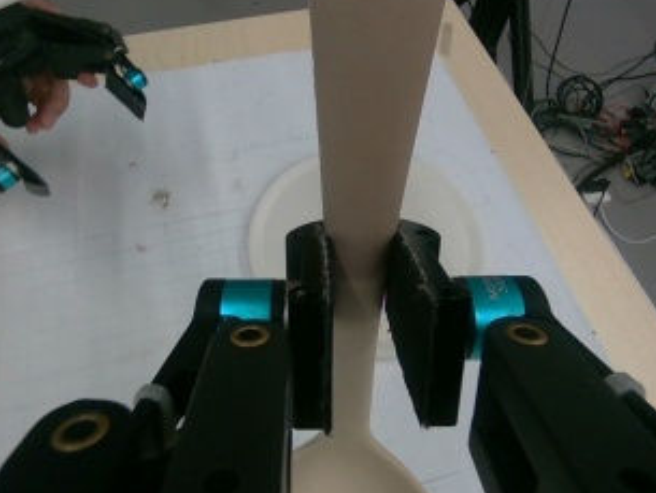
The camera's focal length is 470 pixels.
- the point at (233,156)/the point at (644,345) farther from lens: The point at (233,156)
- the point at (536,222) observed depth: 45.5 cm
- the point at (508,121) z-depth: 53.1 cm
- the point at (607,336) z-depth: 39.7 cm
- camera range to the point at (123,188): 44.3 cm
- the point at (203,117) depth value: 49.3 cm
